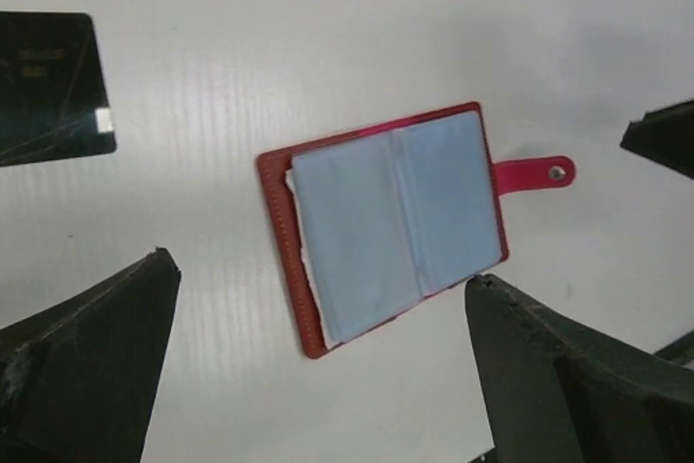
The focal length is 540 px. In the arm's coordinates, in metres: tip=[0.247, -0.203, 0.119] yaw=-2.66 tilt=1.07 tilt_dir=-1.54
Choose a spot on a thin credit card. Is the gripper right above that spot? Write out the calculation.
Thin credit card: pixel (2, 88)
Going straight down, the gripper lands at: (182, 270)
Offset right in the image ~ -0.068 m
Offset up in the image ~ 0.067 m
Image right, in the arm's axes = (cos(yaw), sin(yaw)) = (cos(-2.66), sin(-2.66)) = (-0.886, -0.463)
Image up, in the arm's axes = (-sin(yaw), cos(yaw)) = (0.463, -0.886)
Move = offset right * image right + offset up * image up = -0.068 * (-0.886, -0.463) + 0.067 * (0.463, -0.886) = (0.091, -0.028) m
Target = tip + move = (0.247, -0.203) + (0.091, -0.028) = (0.338, -0.231) m
Length of the move = sqrt(0.091**2 + (-0.028)**2) = 0.095 m
Lined up (within 0.02 m)? 0.095 >= 0.02, so no
